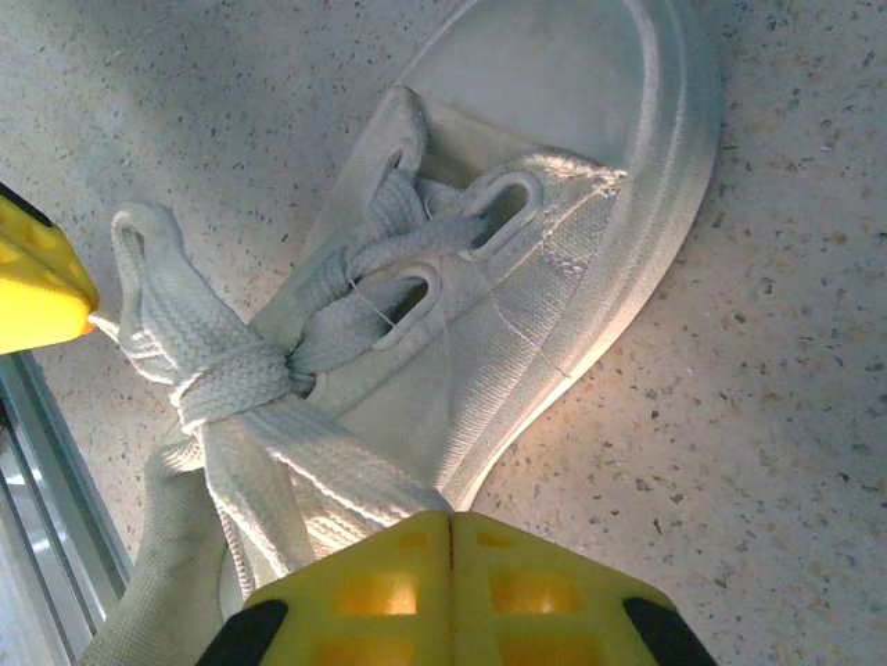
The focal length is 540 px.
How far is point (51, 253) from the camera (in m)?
0.177
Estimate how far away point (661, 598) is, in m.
0.063
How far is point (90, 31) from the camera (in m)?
0.312
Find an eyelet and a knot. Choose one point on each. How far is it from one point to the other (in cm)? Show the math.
Eyelet: at (519, 179), depth ~ 12.2 cm
Knot: at (244, 378), depth ~ 11.3 cm
Difference in the image plane ~ 7.3 cm
Depth difference = 12.2 - 11.3 = 0.9 cm
Straight-line distance = sqrt(difference in the image plane**2 + depth difference**2) = sqrt(7.3**2 + 0.9**2) = 7.4 cm
